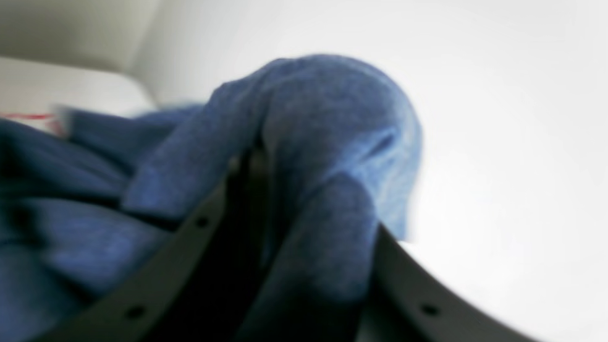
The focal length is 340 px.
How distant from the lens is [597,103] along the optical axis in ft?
1.398

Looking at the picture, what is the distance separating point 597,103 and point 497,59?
0.125 m

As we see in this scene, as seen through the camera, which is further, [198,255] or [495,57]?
[495,57]

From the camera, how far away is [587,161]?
0.438m

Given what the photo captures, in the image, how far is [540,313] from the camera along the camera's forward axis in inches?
18.95

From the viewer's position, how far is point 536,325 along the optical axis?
481 millimetres

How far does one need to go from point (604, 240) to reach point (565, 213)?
0.053 m

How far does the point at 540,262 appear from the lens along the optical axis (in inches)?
18.74

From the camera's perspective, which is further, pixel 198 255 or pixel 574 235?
pixel 574 235

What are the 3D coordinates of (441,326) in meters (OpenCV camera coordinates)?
(0.023, 0.026, 0.057)

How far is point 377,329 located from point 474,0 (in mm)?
522

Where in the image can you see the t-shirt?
[332, 115]

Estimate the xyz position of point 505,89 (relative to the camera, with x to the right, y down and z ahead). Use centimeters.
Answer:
(26.4, -10.7, 47.0)

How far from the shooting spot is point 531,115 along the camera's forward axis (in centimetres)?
45.9

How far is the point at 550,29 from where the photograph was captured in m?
0.438

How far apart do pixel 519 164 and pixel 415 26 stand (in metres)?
0.240

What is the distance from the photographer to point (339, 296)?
75mm
